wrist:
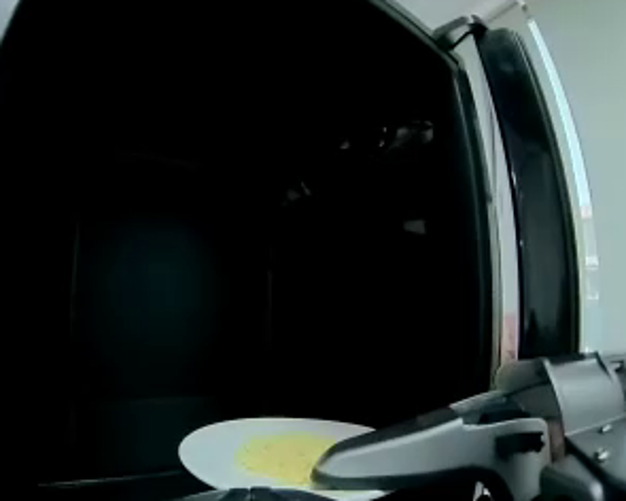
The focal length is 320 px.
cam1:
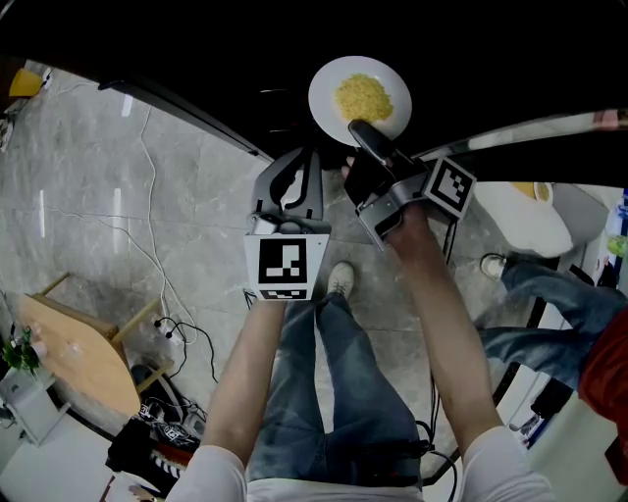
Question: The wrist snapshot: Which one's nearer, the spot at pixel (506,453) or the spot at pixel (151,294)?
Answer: the spot at pixel (506,453)

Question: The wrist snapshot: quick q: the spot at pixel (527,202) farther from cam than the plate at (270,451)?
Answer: yes

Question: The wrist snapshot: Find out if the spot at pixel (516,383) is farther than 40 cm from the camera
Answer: no

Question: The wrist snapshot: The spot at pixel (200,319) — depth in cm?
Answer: 39.9 cm

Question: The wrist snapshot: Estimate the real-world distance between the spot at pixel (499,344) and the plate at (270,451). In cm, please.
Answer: 20.1 cm

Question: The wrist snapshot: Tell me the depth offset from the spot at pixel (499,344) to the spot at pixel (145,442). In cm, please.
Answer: 6.8 cm

